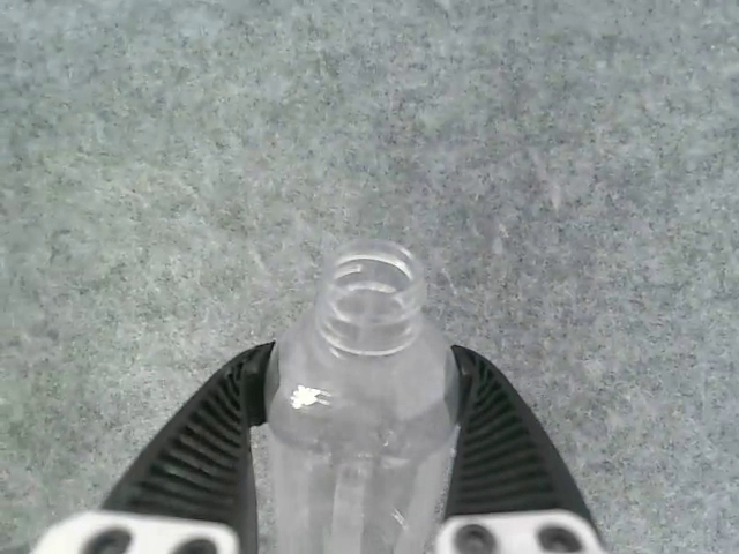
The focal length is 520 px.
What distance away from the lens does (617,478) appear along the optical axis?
0.715 feet

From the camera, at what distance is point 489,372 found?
120mm

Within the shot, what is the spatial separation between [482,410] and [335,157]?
0.14m

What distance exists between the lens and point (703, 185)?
220 millimetres

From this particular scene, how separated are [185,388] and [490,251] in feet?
0.46

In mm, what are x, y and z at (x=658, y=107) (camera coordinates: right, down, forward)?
(118, -72, 221)

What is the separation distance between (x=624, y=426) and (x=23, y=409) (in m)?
0.25

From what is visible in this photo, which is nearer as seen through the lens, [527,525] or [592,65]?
[527,525]

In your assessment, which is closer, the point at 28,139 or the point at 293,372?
the point at 293,372

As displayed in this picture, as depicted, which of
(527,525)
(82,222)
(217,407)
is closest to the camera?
(527,525)

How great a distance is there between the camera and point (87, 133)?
219 mm

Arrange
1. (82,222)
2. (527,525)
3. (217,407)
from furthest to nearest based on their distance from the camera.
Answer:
(82,222)
(217,407)
(527,525)

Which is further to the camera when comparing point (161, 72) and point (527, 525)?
point (161, 72)

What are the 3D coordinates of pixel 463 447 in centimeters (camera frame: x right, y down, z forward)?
(1.6, 3.2, 9.8)

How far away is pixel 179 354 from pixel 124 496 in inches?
5.73

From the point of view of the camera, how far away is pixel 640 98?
0.726 ft

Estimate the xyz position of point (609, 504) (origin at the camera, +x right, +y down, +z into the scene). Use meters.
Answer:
(0.095, 0.095, 0.218)

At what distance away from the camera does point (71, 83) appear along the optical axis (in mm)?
220

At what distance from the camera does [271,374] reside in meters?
0.13

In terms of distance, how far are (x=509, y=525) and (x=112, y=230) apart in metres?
0.20

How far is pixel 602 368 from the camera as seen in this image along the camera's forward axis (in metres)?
0.22

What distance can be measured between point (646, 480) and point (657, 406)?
31 millimetres

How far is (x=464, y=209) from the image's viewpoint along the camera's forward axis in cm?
22.0
